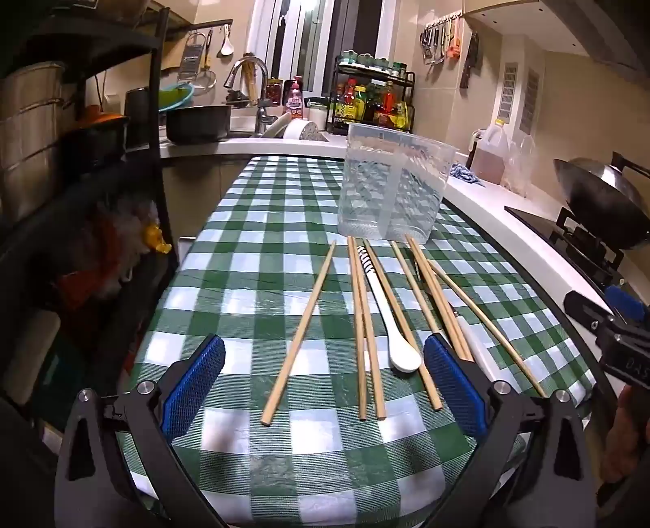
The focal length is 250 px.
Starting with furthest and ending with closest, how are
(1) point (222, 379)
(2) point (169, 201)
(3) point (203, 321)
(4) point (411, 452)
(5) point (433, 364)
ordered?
(2) point (169, 201)
(3) point (203, 321)
(1) point (222, 379)
(4) point (411, 452)
(5) point (433, 364)

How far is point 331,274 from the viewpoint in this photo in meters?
0.27

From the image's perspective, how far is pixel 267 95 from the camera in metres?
1.05

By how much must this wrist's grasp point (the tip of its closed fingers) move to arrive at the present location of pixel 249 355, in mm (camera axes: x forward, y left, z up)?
(45, 58, -36)

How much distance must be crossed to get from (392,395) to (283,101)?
4.391ft

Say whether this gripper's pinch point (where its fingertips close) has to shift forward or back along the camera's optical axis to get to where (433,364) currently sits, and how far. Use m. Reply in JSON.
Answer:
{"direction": "back", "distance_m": 0.032}

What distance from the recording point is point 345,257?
0.997 feet

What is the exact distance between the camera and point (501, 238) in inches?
14.34

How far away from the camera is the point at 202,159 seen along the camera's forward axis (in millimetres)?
680

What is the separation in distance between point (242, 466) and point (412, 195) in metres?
0.35

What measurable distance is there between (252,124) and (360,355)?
1.22 m

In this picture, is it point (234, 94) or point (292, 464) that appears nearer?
point (292, 464)

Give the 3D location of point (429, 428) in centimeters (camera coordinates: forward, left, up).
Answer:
(13.6, -7.3, -11.5)

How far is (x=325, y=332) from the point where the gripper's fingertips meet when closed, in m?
0.08

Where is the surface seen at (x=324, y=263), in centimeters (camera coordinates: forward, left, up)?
(28.4, 0.1, 0.1)

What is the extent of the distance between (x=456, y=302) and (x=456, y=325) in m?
0.05

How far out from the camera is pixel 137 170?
23.02 inches

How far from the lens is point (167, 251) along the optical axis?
780 mm

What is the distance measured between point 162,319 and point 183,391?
0.509ft

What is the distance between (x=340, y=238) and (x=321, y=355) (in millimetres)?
191

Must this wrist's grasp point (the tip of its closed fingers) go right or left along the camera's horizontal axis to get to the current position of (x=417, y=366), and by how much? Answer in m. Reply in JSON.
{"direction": "right", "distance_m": 0.069}

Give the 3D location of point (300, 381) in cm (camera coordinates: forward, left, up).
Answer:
(16.4, 1.8, -8.4)

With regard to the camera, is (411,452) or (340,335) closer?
(411,452)

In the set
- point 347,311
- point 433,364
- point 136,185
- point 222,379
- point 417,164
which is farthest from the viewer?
point 136,185

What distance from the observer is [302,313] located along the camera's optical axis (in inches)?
8.69

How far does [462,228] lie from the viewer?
442 mm

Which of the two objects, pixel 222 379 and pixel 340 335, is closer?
pixel 222 379
